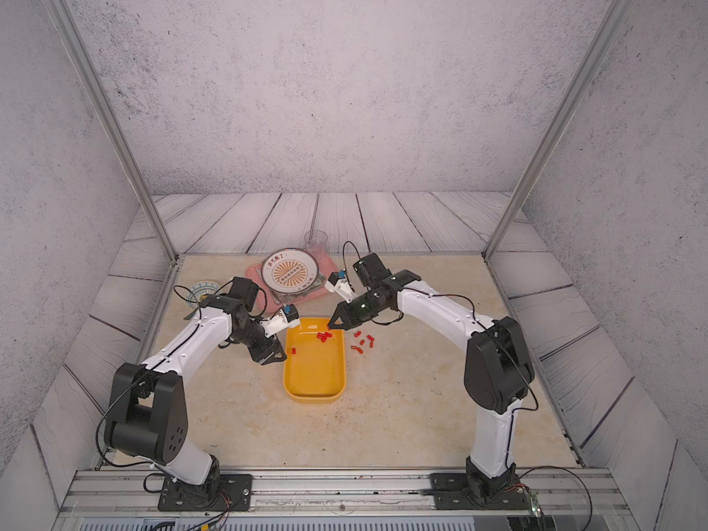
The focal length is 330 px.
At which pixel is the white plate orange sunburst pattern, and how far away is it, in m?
(290, 271), 1.163 m
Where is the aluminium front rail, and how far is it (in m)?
(551, 490), 0.759 m
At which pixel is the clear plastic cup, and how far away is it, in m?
(316, 240), 1.221 m
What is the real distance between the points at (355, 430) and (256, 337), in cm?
35.3
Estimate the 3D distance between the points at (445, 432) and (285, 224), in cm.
79.3
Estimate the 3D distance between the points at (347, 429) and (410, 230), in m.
0.709
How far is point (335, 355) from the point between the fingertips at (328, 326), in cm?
12.4
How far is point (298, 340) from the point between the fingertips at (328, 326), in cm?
16.0
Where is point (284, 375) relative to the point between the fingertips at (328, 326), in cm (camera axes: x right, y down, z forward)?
-11.6, 12.3, -1.4
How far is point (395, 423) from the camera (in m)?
0.850
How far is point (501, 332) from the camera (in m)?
0.547
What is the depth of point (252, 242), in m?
1.233
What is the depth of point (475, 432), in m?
0.621
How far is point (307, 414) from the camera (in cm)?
86.3
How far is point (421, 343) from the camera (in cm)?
101.4
